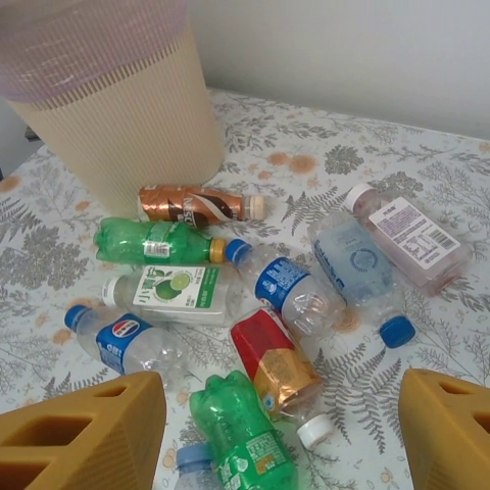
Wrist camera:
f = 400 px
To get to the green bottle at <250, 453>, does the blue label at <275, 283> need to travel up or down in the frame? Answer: down
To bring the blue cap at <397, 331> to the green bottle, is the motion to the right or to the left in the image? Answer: left
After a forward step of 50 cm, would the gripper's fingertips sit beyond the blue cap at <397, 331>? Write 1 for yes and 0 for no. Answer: 1
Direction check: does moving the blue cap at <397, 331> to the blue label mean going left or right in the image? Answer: left
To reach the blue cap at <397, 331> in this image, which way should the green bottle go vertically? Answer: up
